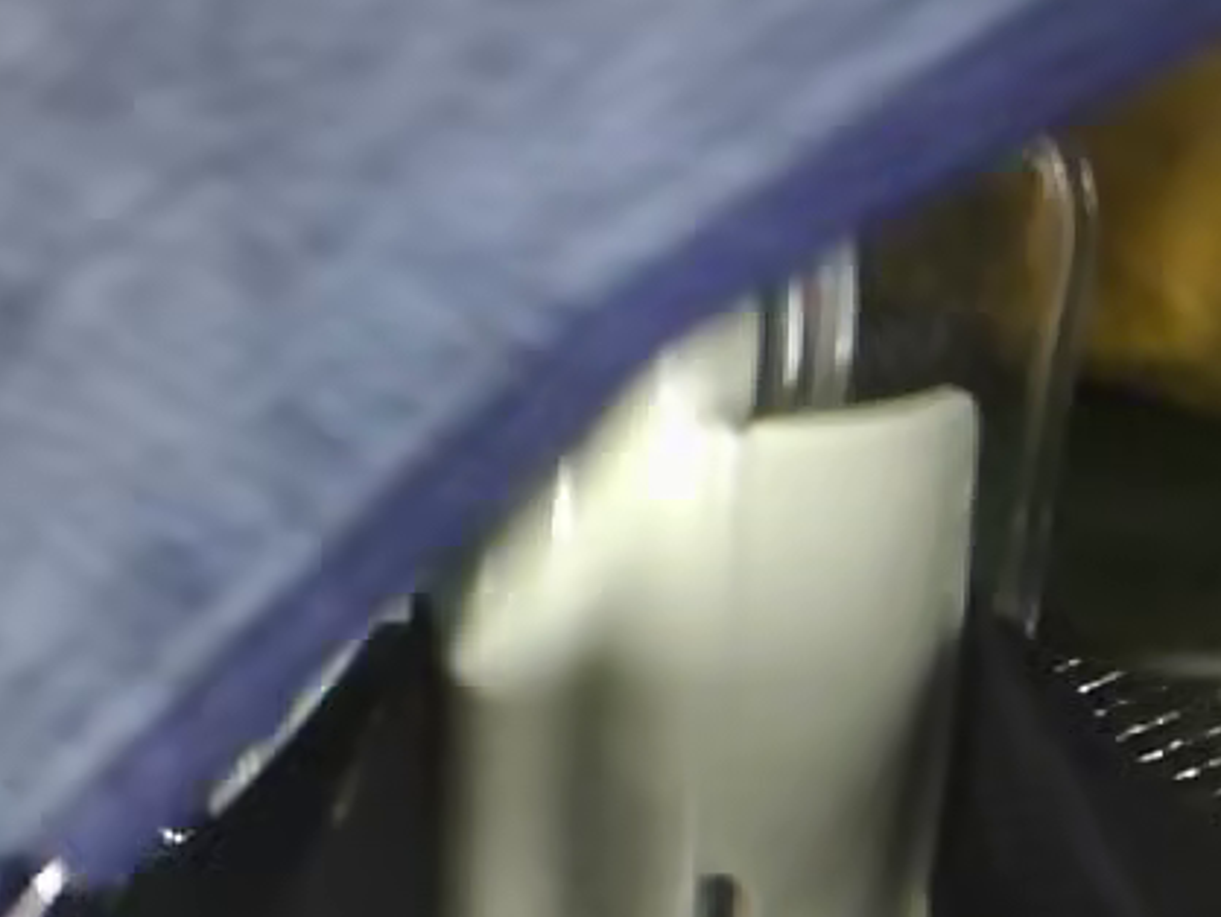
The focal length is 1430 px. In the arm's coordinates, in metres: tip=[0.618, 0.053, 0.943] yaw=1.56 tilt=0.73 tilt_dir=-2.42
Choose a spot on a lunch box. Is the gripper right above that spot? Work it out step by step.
Lunch box: at (696, 746)
Where the gripper would land: (687, 700)
Error right in the picture: about 0.013 m
Error up in the picture: about -0.001 m
Picture right, in the arm's axes = (cos(yaw), sin(yaw)) = (cos(1.56), sin(1.56)) = (0.011, 1.000)
Picture up, in the arm's axes = (-sin(yaw), cos(yaw)) = (-1.000, 0.011)
Move = error right * picture right + error up * picture up = 0.013 * (0.011, 1.000) + (-0.001) * (-1.000, 0.011) = (0.001, 0.013) m
Target = tip + move = (0.618, 0.053) + (0.001, 0.013) = (0.619, 0.066) m
Length of the move = sqrt(0.001^2 + 0.013^2) = 0.013 m
Lined up (within 0.02 m)? 0.013 < 0.02, so yes
